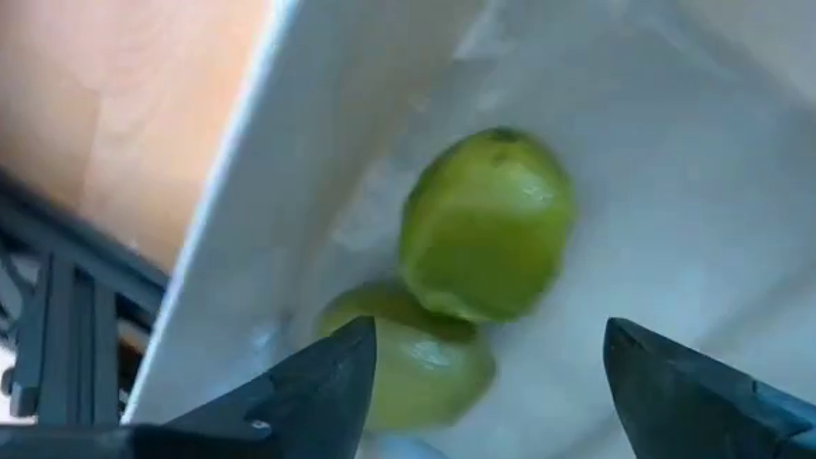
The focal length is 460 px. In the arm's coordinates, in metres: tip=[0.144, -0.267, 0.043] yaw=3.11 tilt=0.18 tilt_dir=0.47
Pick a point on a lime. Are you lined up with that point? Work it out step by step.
Lime: at (491, 204)
Going straight down, the gripper lands at: (483, 280)
Error right in the image ≈ 0.000 m
Error up in the image ≈ 0.024 m
Image right, in the arm's axes = (cos(yaw), sin(yaw)) = (cos(3.11), sin(3.11)) = (-1.000, 0.032)
Image up, in the arm's axes = (-sin(yaw), cos(yaw)) = (-0.032, -1.000)
Move = error right × image right + error up × image up = 0.000 × (-1.000, 0.032) + 0.024 × (-0.032, -1.000) = (-0.001, -0.024) m
Goal = tip + move = (0.144, -0.267) + (-0.001, -0.024) = (0.143, -0.291) m
Length of the move = √((-0.001)² + (-0.024)²) = 0.024 m
Lined up (within 0.02 m)? 0.024 ≥ 0.02, so no
